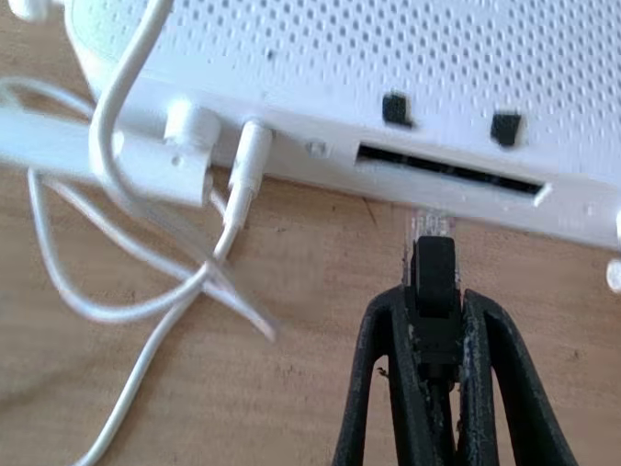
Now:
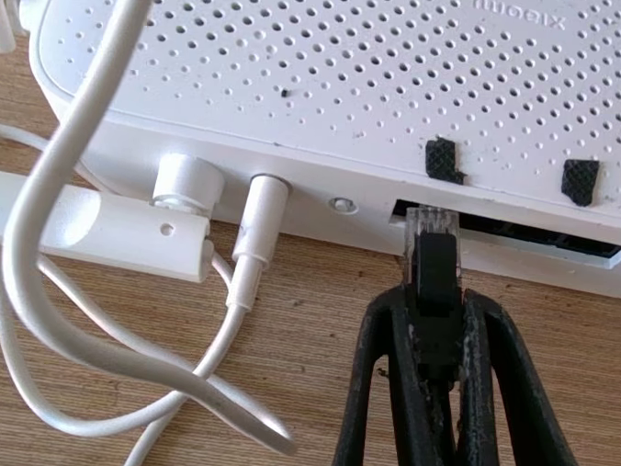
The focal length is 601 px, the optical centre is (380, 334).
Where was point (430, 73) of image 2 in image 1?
[387, 42]
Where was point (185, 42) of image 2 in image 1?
[190, 13]
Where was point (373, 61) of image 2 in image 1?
[341, 31]
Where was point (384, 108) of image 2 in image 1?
[349, 69]
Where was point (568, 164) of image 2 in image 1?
[496, 117]
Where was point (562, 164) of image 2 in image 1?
[491, 117]
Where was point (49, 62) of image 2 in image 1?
[80, 28]
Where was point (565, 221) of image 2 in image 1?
[495, 164]
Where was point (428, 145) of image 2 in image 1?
[384, 99]
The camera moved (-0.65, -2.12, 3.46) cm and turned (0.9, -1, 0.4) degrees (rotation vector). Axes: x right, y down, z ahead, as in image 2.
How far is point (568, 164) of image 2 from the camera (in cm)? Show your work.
Match in image 1: (496, 117)
Lens distortion: small
Without the rotation = (496, 117) rotated by (-0.9, 1, -0.4) degrees = (505, 126)
Parallax in x = 505 − 568 = -63 px
Pixels from centre = 505 − 380 = 125 px
Depth = (focal length × move right − pixels from centre × move ahead) ÷ parallax = (601 × (-0.65) − 125 × 3.46) ÷ (-63) = (-390.65 − 432.5) ÷ (-63) = -823.15 ÷ (-63) = 13.1 cm
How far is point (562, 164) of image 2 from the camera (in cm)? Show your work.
Match in image 1: (491, 117)
Lens distortion: small
Without the rotation = (491, 117) rotated by (-0.9, 1, -0.4) degrees = (500, 126)
Parallax in x = 500 − 562 = -62 px
Pixels from centre = 500 − 380 = 120 px
Depth = (focal length × move right − pixels from centre × move ahead) ÷ parallax = (601 × (-0.65) − 120 × 3.46) ÷ (-62) = (-390.65 − 415.2) ÷ (-62) = -805.85 ÷ (-62) = 13.0 cm
